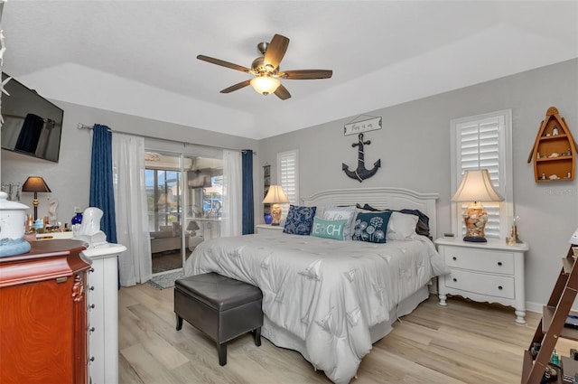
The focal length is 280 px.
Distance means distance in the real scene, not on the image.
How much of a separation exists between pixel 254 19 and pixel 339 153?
246 centimetres

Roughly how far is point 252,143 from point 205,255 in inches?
131

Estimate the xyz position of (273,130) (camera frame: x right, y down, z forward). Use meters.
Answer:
(-0.32, -1.23, 5.58)

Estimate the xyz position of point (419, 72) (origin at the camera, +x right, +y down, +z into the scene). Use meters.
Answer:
(1.61, -1.47, 3.45)

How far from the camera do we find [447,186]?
3441mm

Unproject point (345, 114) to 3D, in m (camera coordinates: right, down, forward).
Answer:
(0.90, -1.24, 4.43)

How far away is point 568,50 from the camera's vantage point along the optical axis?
2.67m

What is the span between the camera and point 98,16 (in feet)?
8.25

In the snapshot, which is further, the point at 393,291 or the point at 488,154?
the point at 488,154

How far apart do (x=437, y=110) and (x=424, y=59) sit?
654mm

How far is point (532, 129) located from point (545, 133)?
13cm

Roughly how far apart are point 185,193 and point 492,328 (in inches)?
181

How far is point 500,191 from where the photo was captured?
3.08 meters

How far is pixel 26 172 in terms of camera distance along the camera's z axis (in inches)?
130

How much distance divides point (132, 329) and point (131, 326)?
0.23ft

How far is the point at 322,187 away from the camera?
4762 mm

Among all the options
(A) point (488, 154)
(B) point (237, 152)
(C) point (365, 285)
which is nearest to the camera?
(C) point (365, 285)

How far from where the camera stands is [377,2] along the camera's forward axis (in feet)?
7.90

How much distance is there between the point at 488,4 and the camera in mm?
2424

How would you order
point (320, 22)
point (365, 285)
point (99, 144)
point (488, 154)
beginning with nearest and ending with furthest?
point (365, 285) → point (320, 22) → point (488, 154) → point (99, 144)

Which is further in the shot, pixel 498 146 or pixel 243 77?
pixel 243 77

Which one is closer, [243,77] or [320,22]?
[320,22]

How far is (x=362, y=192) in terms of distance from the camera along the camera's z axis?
4156mm
